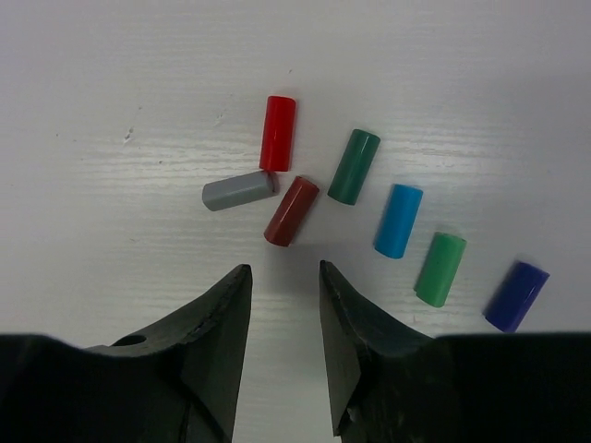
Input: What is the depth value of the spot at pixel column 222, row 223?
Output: 17.0 cm.
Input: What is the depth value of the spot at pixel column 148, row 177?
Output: 16.9 cm.
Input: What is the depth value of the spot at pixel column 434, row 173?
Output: 15.5 cm.
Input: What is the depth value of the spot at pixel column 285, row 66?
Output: 15.3 cm.
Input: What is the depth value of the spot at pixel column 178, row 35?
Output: 15.6 cm.
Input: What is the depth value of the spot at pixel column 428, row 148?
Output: 15.3 cm.
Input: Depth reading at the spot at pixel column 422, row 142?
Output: 15.3 cm.
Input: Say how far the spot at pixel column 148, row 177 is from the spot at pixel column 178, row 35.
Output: 6.4 cm.
